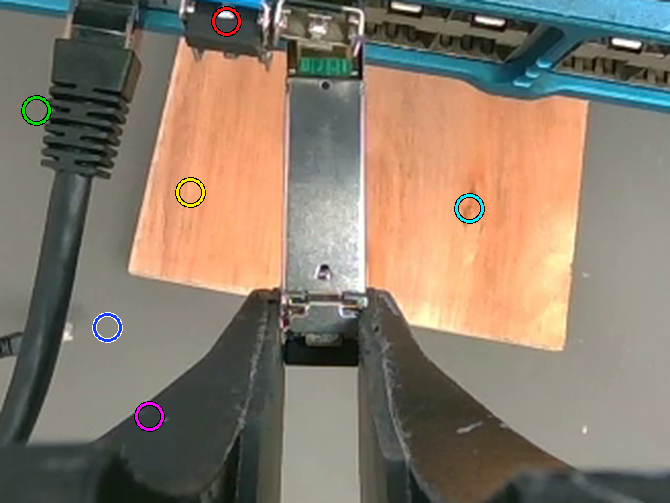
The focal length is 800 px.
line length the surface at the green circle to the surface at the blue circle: 0.12 metres
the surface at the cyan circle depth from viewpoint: 0.42 metres
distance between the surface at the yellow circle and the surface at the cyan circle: 0.14 metres
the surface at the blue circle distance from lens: 0.39 metres
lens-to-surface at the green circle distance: 0.40 metres
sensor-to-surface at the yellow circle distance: 0.40 metres
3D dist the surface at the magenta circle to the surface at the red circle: 0.06 metres
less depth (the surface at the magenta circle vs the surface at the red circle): the surface at the magenta circle
